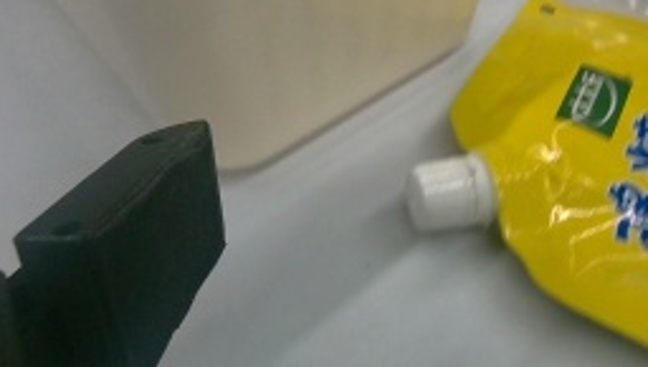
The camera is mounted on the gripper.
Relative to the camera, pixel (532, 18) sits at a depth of 22.6 cm.
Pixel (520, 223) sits 15.2 cm from the camera.
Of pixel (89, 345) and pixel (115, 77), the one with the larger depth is pixel (115, 77).
